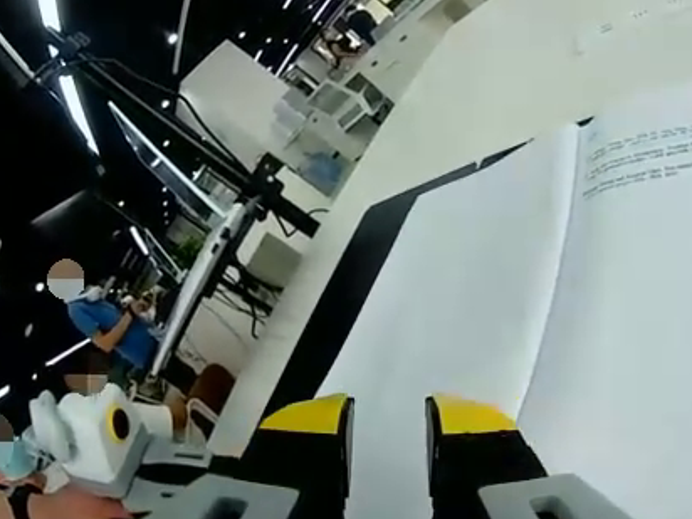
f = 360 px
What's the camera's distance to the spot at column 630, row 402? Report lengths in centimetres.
8.6cm
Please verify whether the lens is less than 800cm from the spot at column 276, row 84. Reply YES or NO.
YES
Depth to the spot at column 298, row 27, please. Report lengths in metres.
4.803m
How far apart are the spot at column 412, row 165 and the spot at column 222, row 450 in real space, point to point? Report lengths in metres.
0.435m
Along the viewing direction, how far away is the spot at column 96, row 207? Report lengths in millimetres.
1365mm
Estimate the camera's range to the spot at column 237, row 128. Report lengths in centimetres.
410.9cm
